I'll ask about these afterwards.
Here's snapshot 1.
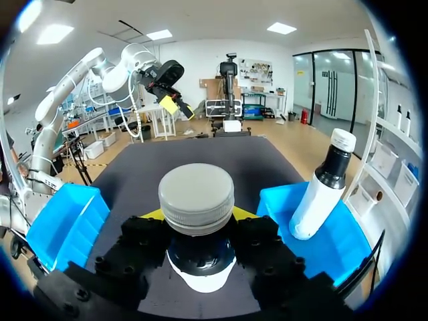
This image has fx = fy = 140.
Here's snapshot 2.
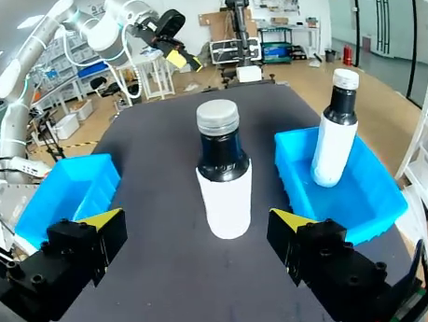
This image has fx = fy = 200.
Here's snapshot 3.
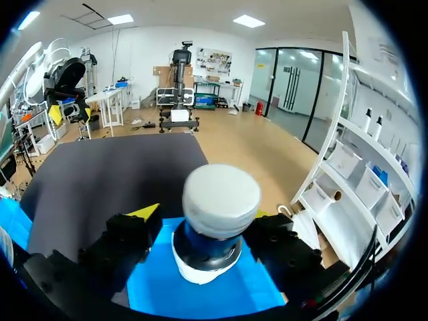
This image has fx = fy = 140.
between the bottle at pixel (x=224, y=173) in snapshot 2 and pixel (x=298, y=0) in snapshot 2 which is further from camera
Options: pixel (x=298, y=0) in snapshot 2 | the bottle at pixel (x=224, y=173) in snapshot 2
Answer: pixel (x=298, y=0) in snapshot 2
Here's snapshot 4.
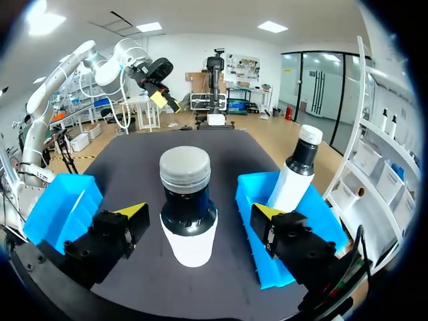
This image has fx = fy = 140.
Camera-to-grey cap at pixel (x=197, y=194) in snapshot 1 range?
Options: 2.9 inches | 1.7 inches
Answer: 2.9 inches
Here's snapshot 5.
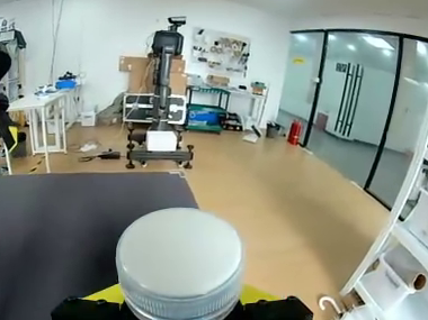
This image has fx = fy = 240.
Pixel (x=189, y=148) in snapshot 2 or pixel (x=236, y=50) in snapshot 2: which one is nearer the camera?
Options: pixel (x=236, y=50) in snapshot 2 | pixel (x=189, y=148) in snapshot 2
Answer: pixel (x=189, y=148) in snapshot 2
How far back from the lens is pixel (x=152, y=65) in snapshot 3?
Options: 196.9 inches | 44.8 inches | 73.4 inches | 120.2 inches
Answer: 120.2 inches
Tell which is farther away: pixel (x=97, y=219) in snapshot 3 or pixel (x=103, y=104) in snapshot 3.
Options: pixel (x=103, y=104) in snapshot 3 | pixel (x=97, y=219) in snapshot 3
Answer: pixel (x=103, y=104) in snapshot 3
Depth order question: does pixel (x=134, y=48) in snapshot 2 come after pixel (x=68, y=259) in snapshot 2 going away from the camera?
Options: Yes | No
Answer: Yes
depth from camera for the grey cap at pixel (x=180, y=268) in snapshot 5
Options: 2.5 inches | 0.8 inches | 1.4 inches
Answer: 2.5 inches
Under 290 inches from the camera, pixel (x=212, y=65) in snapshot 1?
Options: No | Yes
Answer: Yes
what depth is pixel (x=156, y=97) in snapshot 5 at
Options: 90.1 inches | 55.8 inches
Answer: 90.1 inches
